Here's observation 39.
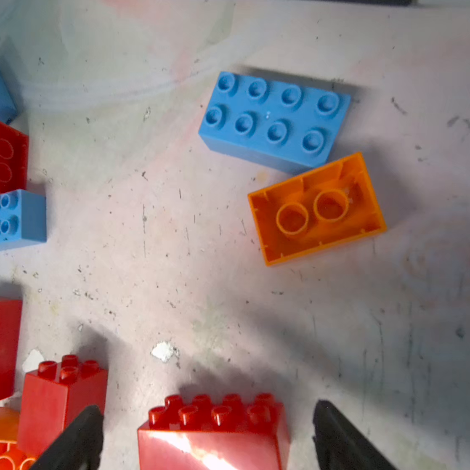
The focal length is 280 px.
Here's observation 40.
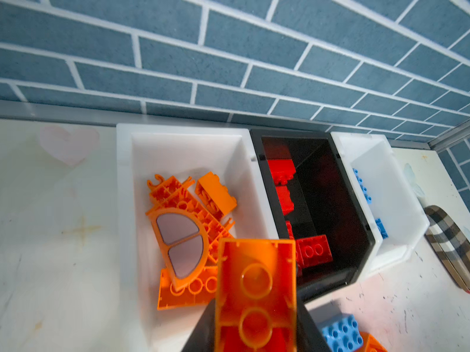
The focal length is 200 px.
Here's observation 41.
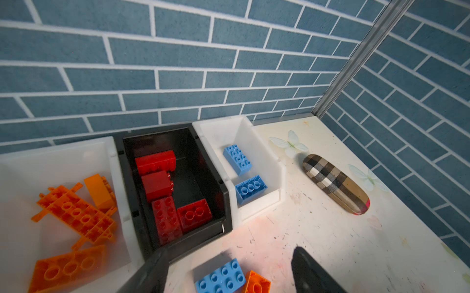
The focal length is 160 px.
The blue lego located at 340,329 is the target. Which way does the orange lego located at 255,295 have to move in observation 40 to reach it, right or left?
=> right
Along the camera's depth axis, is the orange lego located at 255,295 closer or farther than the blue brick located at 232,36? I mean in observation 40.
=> closer
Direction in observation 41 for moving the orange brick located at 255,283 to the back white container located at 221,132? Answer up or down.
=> up
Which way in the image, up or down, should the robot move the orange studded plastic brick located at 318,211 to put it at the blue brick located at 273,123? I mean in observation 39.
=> up
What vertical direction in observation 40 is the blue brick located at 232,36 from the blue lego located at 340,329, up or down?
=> up
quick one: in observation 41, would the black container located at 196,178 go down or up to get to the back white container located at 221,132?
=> up
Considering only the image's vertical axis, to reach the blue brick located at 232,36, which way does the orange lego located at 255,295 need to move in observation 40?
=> up
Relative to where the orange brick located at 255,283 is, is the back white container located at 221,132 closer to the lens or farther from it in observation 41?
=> farther
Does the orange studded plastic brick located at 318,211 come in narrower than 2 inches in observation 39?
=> yes
